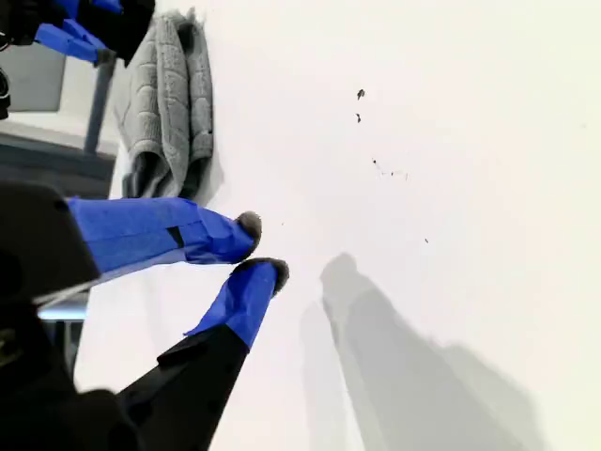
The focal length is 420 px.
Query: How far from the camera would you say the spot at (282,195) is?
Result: Maybe 19.6 cm.
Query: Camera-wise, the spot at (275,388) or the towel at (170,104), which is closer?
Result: The spot at (275,388) is closer to the camera.
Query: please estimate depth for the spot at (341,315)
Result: Around 14.7 cm.
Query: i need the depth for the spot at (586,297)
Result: Somewhere near 8.3 cm.
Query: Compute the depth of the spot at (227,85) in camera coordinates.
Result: About 28.3 cm from the camera.
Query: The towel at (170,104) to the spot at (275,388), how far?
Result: roughly 21.7 cm
